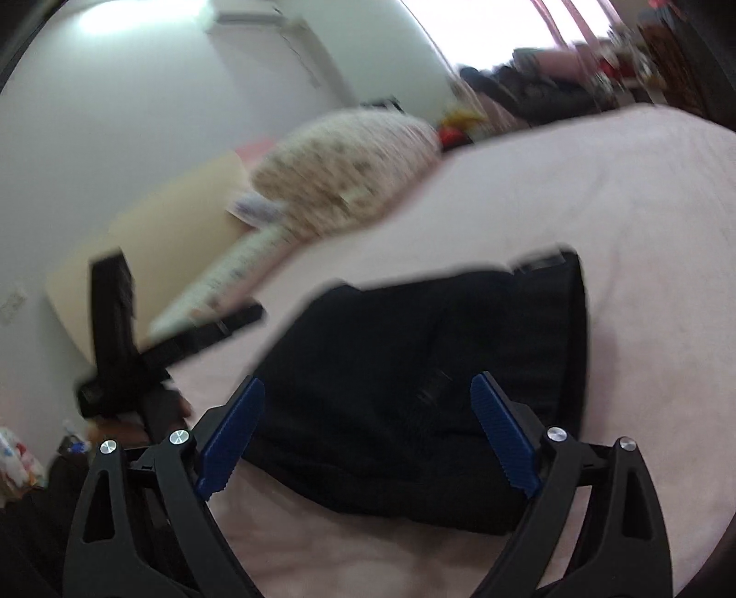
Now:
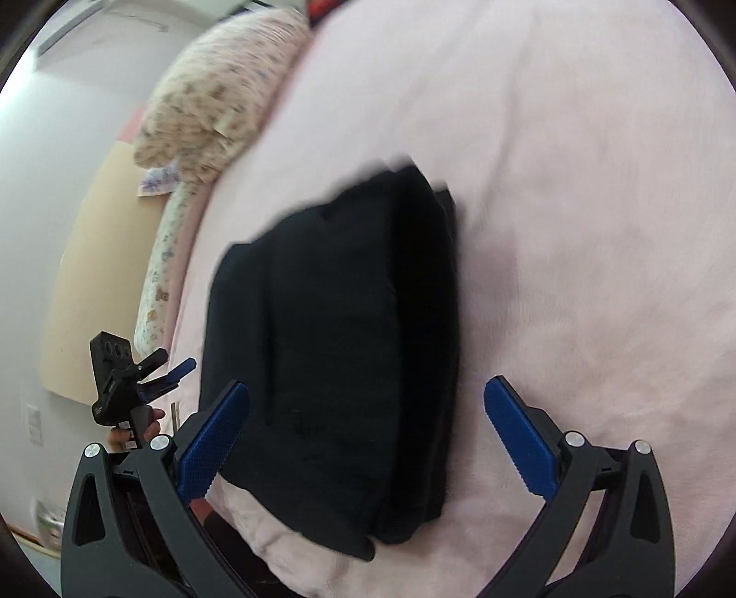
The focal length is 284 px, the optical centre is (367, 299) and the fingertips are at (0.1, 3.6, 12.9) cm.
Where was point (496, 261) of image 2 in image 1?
[605, 342]
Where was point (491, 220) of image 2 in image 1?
[602, 321]
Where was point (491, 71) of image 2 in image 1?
[603, 235]
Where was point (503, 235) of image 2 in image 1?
[609, 331]
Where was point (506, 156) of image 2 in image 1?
[612, 288]
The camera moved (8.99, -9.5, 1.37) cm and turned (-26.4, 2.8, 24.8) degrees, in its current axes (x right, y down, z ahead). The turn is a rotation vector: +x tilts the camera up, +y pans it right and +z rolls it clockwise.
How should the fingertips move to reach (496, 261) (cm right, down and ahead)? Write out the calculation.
In image 1: (605, 342)
Lens distortion: too large to triangulate
Depth ≈ 13.1 cm
Right of the camera ≈ 6.5 cm
Down from the camera ≈ -1.9 cm
From the fingertips = (right, down, depth) - fingertips = (6.5, -1.9, 13.1) - (0.1, 3.6, 12.9) = (6.4, -5.5, 0.2) cm
Is that point where the fingertips would close? no
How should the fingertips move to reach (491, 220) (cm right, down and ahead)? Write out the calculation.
In image 1: (602, 321)
Lens distortion: too large to triangulate
Depth ≈ 13.7 cm
Right of the camera ≈ 6.7 cm
Down from the camera ≈ -4.2 cm
From the fingertips = (right, down, depth) - fingertips = (6.7, -4.2, 13.7) - (0.1, 3.6, 12.9) = (6.6, -7.8, 0.8) cm
Is that point where the fingertips would close? no
